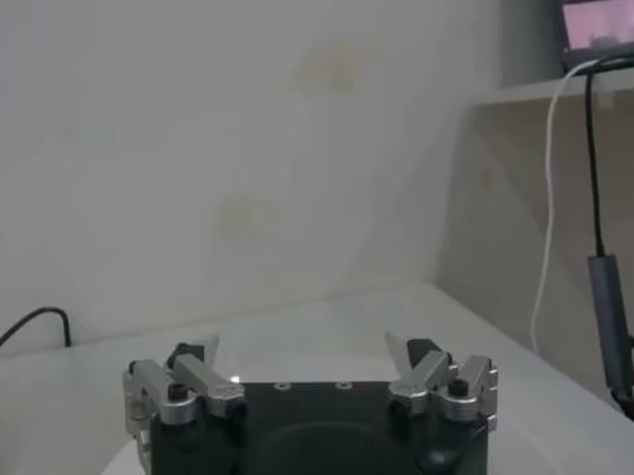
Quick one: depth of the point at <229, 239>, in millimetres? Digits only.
574
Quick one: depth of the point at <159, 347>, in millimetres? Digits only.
527
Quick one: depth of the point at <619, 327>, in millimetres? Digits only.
429
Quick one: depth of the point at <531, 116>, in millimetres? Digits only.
659
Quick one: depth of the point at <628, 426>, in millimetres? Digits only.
352
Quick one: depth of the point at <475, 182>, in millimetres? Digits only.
661
